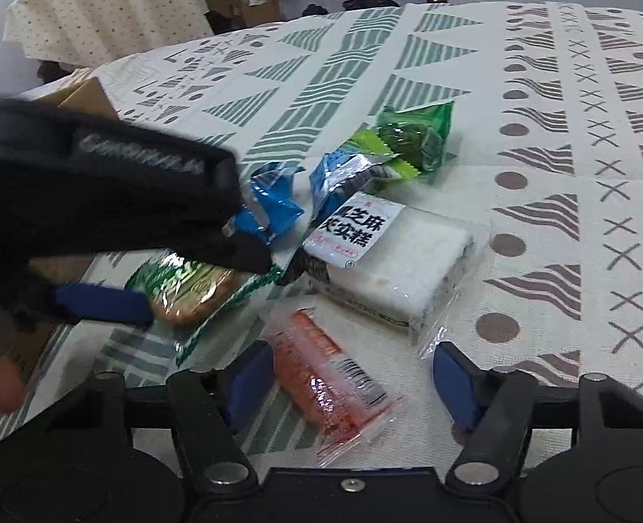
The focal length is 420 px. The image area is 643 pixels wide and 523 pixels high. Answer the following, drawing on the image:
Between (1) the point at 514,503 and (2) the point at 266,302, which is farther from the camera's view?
(2) the point at 266,302

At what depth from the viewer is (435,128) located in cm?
22.0

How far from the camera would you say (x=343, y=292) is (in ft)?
0.565

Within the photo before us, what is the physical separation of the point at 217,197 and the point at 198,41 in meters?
0.598

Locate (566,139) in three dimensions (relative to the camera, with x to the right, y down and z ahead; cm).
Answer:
(14.7, -7.3, 21.8)

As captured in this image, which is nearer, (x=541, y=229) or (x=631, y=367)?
(x=631, y=367)

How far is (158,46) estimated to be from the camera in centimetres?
80.8

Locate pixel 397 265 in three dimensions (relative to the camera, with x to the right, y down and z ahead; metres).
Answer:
(0.029, 0.002, 0.163)

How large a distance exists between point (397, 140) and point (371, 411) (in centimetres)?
14.5

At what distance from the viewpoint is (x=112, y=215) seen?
9.8 cm

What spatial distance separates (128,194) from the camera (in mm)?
93

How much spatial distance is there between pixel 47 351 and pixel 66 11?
86.1 cm

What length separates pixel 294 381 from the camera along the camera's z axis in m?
0.154

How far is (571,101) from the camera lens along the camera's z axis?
0.242 metres

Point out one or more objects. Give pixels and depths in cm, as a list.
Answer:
- cloth-covered table (626, 129): 20.8 cm
- orange snack packet (332, 386): 14.8 cm
- white sesame cake pack (387, 254): 16.7 cm

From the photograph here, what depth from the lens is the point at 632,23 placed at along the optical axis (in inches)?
11.81

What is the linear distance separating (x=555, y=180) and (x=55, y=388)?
29.2 cm
